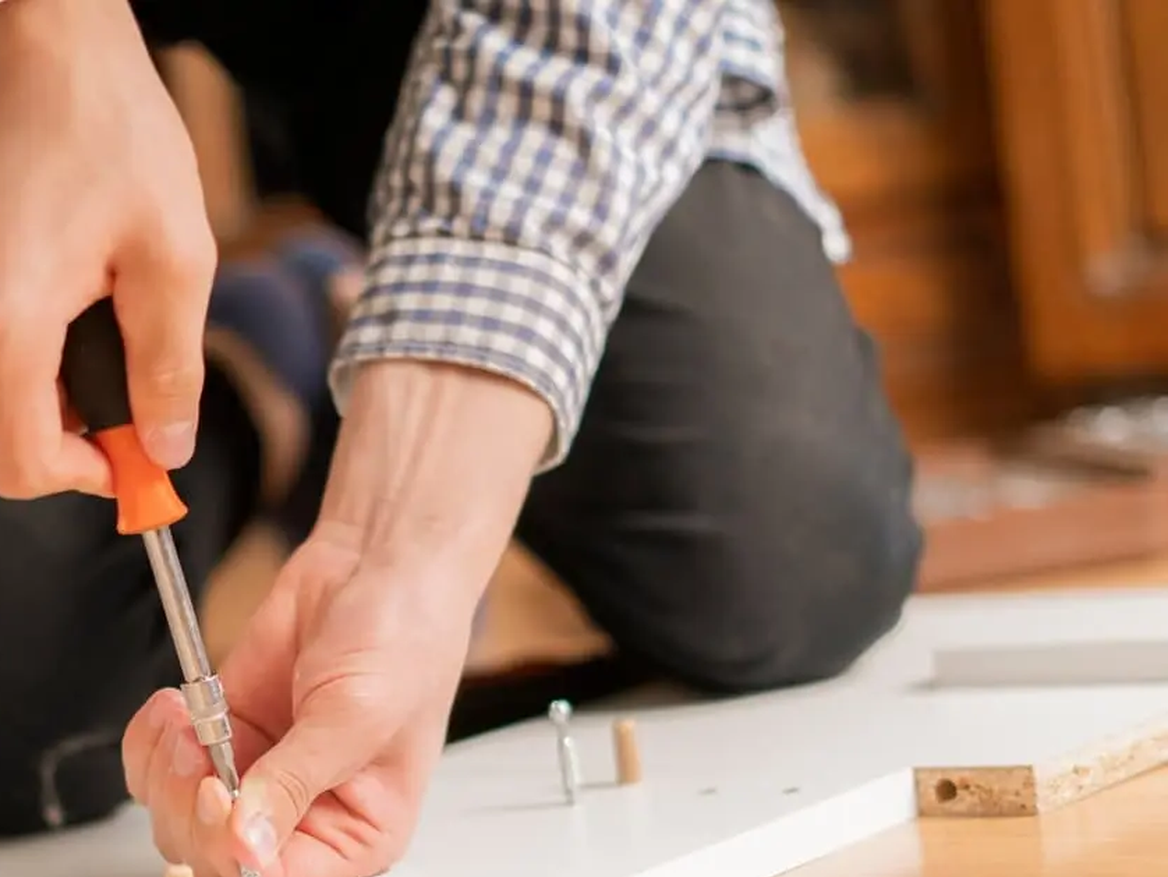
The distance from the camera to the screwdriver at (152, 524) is 95.1cm.
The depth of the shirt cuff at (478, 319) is 107.3cm.
